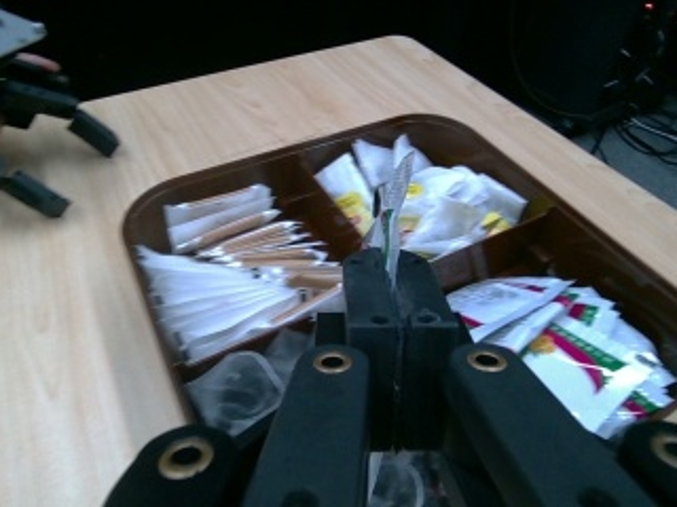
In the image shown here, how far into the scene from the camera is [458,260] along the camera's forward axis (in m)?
0.28

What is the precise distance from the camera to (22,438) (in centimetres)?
24.2

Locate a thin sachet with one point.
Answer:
[394,208]

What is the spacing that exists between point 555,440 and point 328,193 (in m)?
0.26

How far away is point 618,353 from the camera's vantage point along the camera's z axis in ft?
0.75

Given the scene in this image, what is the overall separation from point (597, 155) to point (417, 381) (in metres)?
1.77

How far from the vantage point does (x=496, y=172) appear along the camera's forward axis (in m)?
0.33

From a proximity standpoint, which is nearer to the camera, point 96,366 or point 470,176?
point 96,366

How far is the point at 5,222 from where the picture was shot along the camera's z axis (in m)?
0.35

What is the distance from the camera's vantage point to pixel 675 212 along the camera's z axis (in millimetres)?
388

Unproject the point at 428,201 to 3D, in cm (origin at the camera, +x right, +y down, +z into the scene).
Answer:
(5.9, -3.4, 29.9)

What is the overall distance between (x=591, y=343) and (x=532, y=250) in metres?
0.10

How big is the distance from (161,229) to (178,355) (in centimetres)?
10.0

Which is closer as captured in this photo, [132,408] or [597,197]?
[132,408]

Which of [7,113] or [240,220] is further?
[7,113]

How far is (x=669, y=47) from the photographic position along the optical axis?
1.65 m

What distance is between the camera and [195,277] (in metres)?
0.25

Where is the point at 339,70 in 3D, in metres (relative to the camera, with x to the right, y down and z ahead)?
(0.001, -0.211, 0.530)
